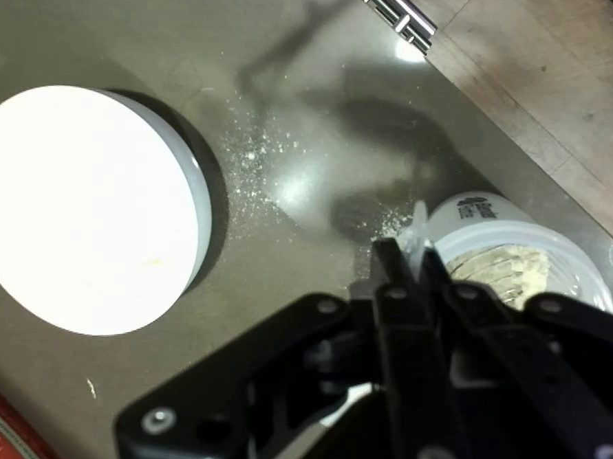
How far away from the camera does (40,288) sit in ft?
1.149

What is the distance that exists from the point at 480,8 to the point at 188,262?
41.12 inches

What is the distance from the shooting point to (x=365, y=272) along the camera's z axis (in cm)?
36.8

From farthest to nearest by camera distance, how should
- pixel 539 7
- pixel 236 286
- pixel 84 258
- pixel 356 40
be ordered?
pixel 539 7
pixel 236 286
pixel 84 258
pixel 356 40

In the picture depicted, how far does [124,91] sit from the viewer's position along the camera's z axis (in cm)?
36.7

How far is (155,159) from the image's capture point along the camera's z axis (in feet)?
1.010

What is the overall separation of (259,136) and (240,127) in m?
0.015

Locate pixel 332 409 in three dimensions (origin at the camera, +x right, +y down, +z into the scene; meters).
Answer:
(0.006, 0.043, 0.121)

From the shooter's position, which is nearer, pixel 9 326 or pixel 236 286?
pixel 236 286

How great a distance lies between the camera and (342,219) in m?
0.360

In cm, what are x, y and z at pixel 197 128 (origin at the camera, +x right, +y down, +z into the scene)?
(-7.8, -7.2, 36.3)

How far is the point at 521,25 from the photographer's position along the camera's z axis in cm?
109.8

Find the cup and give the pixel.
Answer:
(478, 209)

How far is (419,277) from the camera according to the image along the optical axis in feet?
0.479

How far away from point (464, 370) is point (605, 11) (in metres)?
1.220

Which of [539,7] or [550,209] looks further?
[539,7]

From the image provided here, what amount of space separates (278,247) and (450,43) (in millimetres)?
953

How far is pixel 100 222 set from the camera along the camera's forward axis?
34.9cm
